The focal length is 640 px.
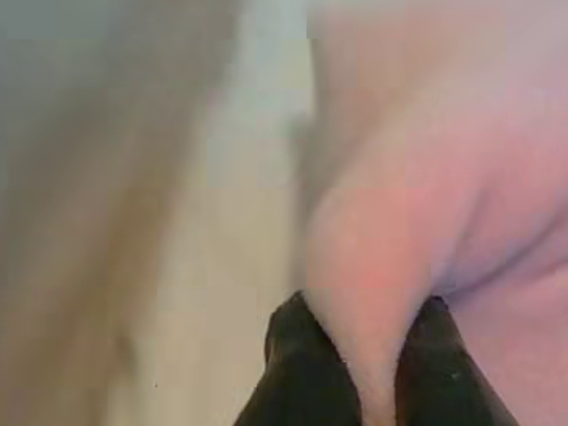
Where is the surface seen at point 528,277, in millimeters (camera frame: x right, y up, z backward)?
(39, -10, -100)

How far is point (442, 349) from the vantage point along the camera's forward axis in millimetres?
69

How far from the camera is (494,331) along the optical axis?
99 millimetres

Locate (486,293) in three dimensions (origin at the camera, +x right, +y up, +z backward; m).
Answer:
(0.032, -0.013, -0.098)

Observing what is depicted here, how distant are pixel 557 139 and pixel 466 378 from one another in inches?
1.93

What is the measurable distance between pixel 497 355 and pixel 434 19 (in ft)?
0.214

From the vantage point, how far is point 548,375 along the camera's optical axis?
98 millimetres

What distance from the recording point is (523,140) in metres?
0.096

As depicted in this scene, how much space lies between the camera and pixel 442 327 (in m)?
0.073

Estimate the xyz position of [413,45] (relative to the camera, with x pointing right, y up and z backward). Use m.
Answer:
(0.024, 0.031, -0.120)

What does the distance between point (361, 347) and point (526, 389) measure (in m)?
0.044

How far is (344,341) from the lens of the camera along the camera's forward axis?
69mm

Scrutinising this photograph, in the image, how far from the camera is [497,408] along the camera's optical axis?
6.0cm

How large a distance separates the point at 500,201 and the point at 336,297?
0.113ft

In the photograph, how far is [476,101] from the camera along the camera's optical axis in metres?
0.098

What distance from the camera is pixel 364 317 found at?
0.230 ft

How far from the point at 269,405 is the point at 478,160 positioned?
0.158ft
